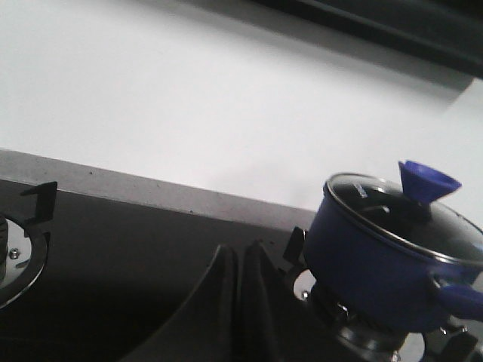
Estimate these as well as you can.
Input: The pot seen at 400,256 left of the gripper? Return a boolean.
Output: False
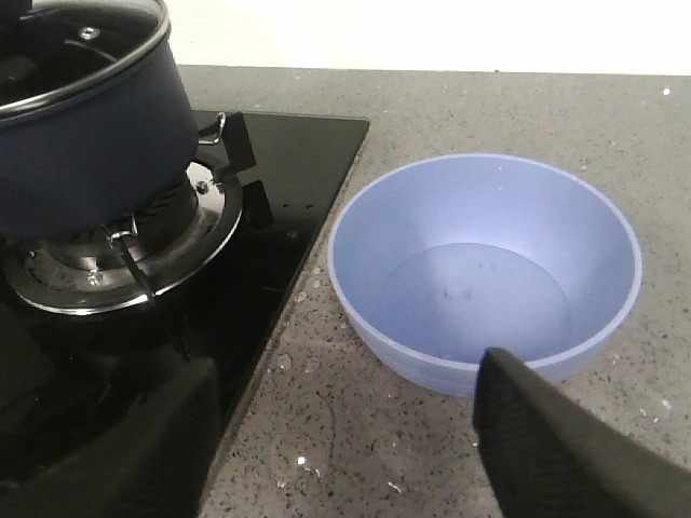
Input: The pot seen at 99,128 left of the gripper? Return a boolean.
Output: True
